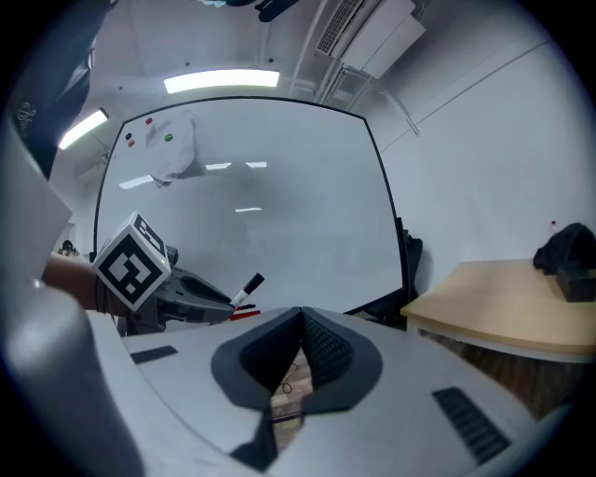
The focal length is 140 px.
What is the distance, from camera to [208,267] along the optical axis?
0.342 m

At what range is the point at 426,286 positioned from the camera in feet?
3.739

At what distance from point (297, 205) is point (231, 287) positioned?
1.020 ft

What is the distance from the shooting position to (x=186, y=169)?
1.129 feet

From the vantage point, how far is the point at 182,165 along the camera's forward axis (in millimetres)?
324

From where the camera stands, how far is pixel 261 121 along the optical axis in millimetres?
432

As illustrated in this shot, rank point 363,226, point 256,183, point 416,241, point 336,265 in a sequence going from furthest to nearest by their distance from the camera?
point 416,241
point 363,226
point 336,265
point 256,183

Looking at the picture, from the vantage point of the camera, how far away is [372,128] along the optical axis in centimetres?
153.5

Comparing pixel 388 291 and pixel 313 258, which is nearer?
pixel 313 258

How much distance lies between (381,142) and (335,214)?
181.9cm

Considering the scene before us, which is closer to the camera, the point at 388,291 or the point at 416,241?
the point at 388,291

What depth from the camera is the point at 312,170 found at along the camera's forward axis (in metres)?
0.464

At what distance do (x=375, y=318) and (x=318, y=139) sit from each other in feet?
5.530

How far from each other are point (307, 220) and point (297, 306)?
0.265 meters

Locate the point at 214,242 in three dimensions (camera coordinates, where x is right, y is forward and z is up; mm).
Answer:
(-239, 354, -11)

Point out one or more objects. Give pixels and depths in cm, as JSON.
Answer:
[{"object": "marker", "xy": [247, 289], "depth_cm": 22.0}]

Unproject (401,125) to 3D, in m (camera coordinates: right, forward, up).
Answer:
(1.173, 1.148, 1.318)

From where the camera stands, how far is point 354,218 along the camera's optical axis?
1.608 feet
